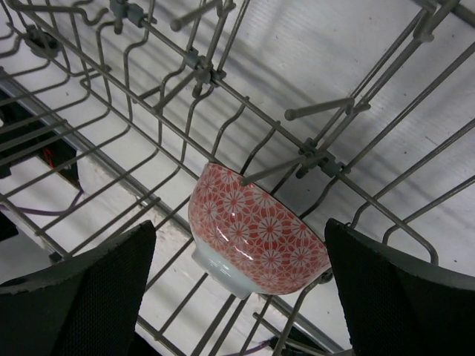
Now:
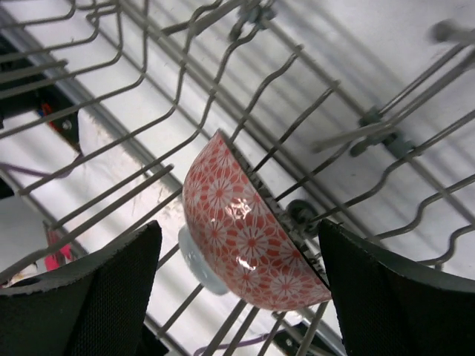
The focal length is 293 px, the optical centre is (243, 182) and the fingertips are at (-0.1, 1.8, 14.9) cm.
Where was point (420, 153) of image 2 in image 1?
[348, 172]
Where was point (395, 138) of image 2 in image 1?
[327, 161]
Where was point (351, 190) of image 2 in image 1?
[302, 205]
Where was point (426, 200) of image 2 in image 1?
[360, 208]
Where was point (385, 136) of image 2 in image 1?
[319, 160]
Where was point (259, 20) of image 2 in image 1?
[213, 81]
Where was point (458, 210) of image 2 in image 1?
[384, 213]
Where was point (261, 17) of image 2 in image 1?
[214, 79]
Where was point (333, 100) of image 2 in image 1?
[279, 134]
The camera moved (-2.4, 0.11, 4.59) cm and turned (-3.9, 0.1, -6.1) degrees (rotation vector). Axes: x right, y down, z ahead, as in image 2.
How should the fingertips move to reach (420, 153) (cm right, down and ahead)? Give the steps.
In image 1: (348, 172)
Lens distortion: small
Corrected for the turn = (348, 172) rotated by (3.9, -0.1, 6.1) degrees = (349, 163)
Parallax in x = 349 − 420 = -71 px
Pixels from centre = 349 − 243 = 106 px
Depth = (focal length × move right − pixels from centre × move ahead) ÷ parallax = (293 × (-2.4) − 106 × 4.59) ÷ (-71) = (-703.2 − 486.54) ÷ (-71) = -1189.74 ÷ (-71) = 16.8 cm
Right of the camera ≈ 10.3 cm
Down from the camera ≈ -1.7 cm
From the fingertips = (right, down, depth) − fingertips = (10.3, -1.7, 16.8) − (-0.1, 1.8, 14.9) = (10.4, -3.5, 1.9) cm
Is that point where the fingertips would close? no
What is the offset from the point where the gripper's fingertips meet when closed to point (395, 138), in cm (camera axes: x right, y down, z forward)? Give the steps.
In image 1: (327, 161)
Lens distortion: small
Corrected for the turn = (327, 161) rotated by (3.9, -0.1, 6.1) degrees = (330, 150)
Parallax in x = 330 − 395 = -65 px
Pixels from centre = 330 − 243 = 87 px
Depth = (focal length × move right − pixels from centre × move ahead) ÷ parallax = (293 × (-2.4) − 87 × 4.59) ÷ (-65) = (-703.2 − 399.33) ÷ (-65) = -1102.53 ÷ (-65) = 17.0 cm
Right of the camera = (x − centre x) × depth ÷ focal length = (395 − 243) × 17.0 ÷ 293 = 8.8 cm
Down from the camera = (y − centre y) × depth ÷ focal length = (138 − 182) × 17.0 ÷ 293 = -2.6 cm
From the fingertips = (right, down, depth) − fingertips = (8.8, -2.6, 17.0) − (-0.1, 1.8, 14.9) = (8.9, -4.4, 2.1) cm
Is that point where the fingertips would close? no
